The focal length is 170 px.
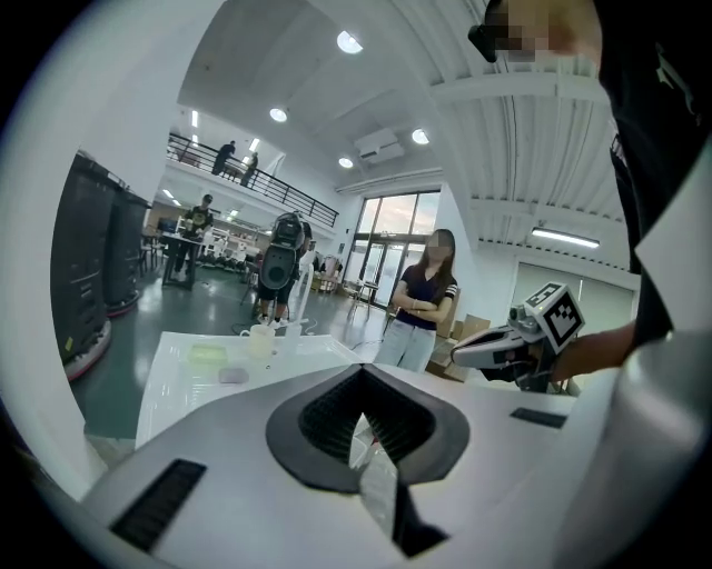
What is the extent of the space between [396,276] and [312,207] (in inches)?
174.82

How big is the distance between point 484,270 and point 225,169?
847.7cm

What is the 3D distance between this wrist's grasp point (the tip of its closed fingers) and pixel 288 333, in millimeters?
568

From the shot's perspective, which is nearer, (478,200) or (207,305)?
(207,305)

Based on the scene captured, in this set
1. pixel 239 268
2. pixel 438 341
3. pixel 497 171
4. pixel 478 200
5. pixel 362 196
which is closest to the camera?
pixel 497 171

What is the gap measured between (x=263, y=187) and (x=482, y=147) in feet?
21.55

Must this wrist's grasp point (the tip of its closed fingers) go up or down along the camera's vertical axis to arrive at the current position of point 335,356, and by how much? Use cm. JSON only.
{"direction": "down", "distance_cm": 27.1}

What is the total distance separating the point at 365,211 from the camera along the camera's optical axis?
276.18 inches

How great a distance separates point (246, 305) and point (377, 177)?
6092 mm

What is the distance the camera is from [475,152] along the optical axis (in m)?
1.41

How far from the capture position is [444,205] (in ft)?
14.94

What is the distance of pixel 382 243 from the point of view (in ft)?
20.29

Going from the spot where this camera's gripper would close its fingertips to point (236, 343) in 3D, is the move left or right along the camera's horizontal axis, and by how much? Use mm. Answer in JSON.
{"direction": "left", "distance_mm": 435}

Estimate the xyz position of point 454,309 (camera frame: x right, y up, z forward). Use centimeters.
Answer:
(242.1, -69.7, 385.0)

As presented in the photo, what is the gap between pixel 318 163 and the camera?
594.3 centimetres

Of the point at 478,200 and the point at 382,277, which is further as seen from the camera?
the point at 382,277

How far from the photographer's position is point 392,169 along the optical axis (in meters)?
5.38

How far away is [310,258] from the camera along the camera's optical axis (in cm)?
687.3

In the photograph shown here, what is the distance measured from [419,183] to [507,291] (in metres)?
4.20

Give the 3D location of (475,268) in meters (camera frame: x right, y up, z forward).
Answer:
(3.032, 0.348, 3.810)

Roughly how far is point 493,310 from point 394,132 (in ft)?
18.79

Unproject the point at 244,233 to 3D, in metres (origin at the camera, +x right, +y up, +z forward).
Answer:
(-4.038, 1.707, 5.178)

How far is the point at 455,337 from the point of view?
3.84m

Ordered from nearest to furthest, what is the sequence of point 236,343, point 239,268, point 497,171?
point 236,343 → point 497,171 → point 239,268

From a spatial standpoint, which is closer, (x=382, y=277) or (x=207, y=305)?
(x=207, y=305)

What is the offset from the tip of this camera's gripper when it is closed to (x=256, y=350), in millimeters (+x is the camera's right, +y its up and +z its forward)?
(-345, -176, 375)

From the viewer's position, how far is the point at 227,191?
168.14 inches
